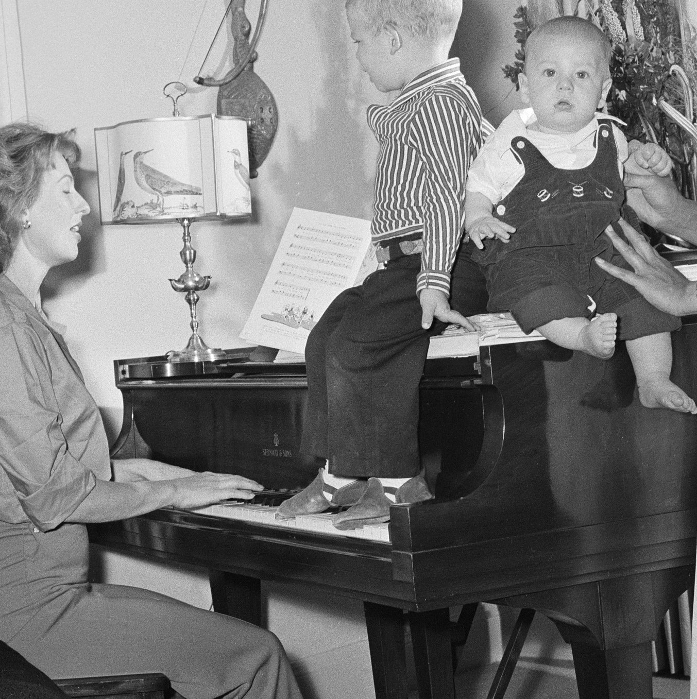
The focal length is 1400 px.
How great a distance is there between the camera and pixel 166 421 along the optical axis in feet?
10.3

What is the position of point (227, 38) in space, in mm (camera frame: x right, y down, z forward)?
(-268, -694, 3101)

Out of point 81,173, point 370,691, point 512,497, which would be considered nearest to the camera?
point 512,497

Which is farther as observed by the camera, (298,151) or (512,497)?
(298,151)

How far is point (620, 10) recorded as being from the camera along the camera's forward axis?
286 centimetres

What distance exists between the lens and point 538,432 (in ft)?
8.24

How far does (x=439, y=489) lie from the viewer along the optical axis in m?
2.73

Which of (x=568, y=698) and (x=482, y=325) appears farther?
(x=568, y=698)

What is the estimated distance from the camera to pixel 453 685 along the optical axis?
2892 millimetres

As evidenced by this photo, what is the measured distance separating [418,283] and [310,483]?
1.67ft

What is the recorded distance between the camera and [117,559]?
3.34m

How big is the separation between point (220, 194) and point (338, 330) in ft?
1.50

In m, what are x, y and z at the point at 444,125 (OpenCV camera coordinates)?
(0.18, -0.43, 2.70)

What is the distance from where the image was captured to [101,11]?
300 centimetres

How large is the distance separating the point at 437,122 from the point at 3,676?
4.22ft

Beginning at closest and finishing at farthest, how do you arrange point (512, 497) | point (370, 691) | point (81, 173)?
point (512, 497), point (81, 173), point (370, 691)

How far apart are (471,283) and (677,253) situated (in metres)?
0.43

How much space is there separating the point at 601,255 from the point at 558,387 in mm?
303

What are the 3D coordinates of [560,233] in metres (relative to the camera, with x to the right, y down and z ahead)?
(0.39, -0.22, 2.65)

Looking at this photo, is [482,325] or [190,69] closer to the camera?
[482,325]

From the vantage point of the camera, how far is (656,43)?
2835 millimetres

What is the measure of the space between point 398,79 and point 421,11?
0.14 meters

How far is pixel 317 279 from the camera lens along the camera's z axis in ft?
9.91
